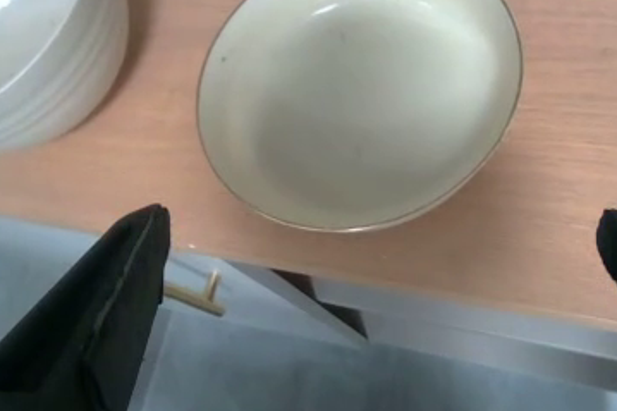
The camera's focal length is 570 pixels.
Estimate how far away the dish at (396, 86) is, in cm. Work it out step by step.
Physical size ≈ 14.7 cm
Opposite edges: (200, 86), (519, 86)
Size in pixels = 519 - 200 = 319 px
Distance = focal length · physical size / size in pixels = 570 · 14.7 / 319 = 26.3 cm
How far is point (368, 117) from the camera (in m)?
0.272
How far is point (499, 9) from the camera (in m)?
0.250
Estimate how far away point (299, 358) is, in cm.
103.5
